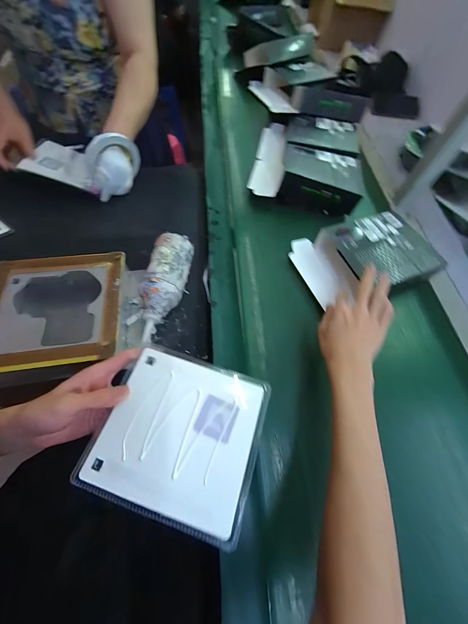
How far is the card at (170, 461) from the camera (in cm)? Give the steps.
Edge pixels: (73, 469), (238, 540)
Real size ≈ 19.5 cm
Size in the image = √((238 - 73)² + (540 - 469)²) = 180 px
Focal length ≈ 240 px
Distance from the camera = focal length · real size / size in the image = 240 · 19.5 / 180 = 26.0 cm
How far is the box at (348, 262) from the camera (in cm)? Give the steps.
Edge pixels: (300, 276), (424, 238)
Real size ≈ 25.7 cm
Size in the image = √((424 - 300)² + (276 - 238)²) = 130 px
Distance from the camera = focal length · real size / size in the image = 240 · 25.7 / 130 = 47.4 cm
